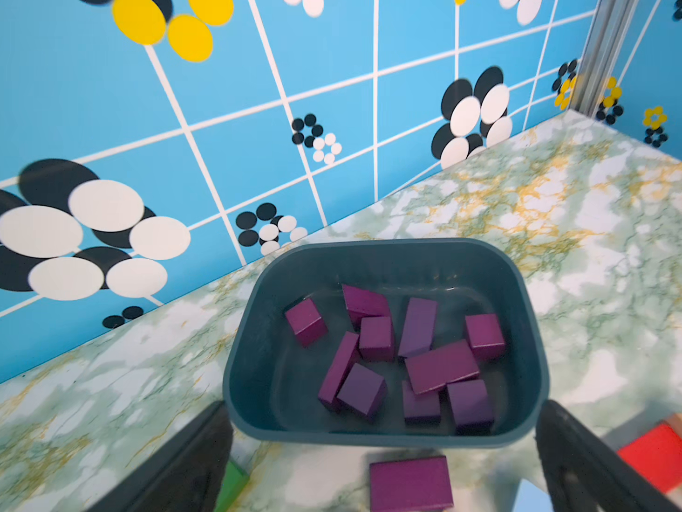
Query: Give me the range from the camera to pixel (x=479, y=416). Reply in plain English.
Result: The camera sees pixel (x=479, y=416) at a depth of 233 mm.
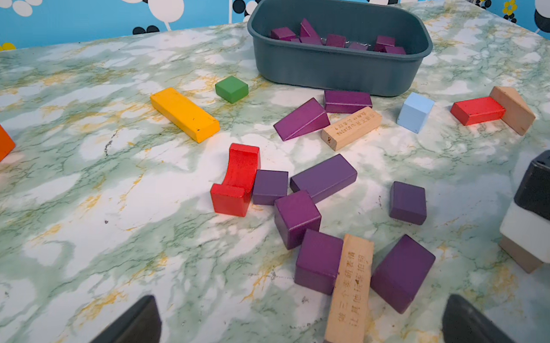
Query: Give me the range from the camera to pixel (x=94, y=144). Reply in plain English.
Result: The camera sees pixel (x=94, y=144) at a depth of 321 mm.
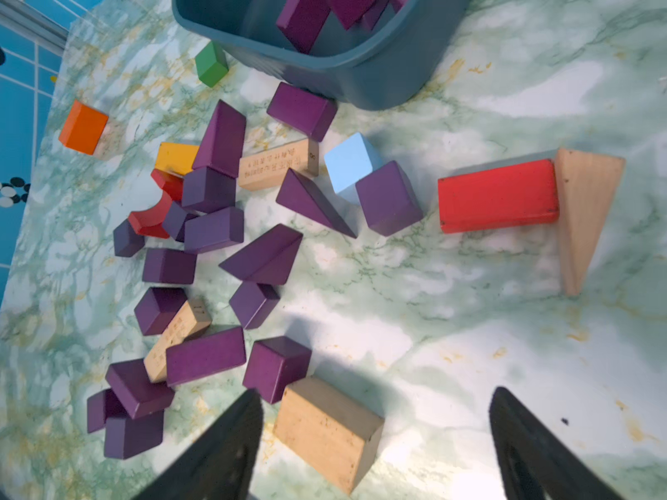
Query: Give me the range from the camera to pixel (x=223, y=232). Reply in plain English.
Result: The camera sees pixel (x=223, y=232) at a depth of 251 mm.
